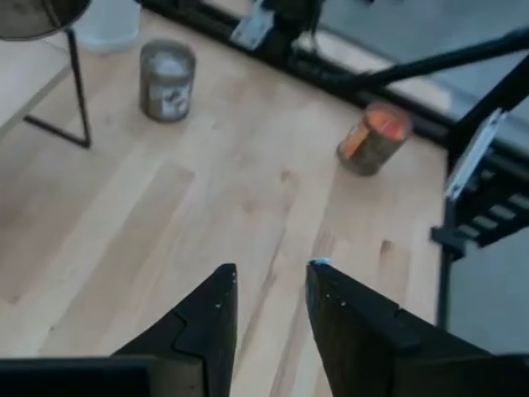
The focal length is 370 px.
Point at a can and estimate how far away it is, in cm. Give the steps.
Location: (166, 55)
Opposite edges: (168, 40), (168, 121)
Apparent size = 121 - 40 = 81 px
Real size ≈ 10.8 cm
Depth = focal length · real size / apparent size = 370 · 10.8 / 81 = 49.3 cm
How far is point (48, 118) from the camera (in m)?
0.51
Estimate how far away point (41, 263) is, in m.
0.41
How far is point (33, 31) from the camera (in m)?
0.22
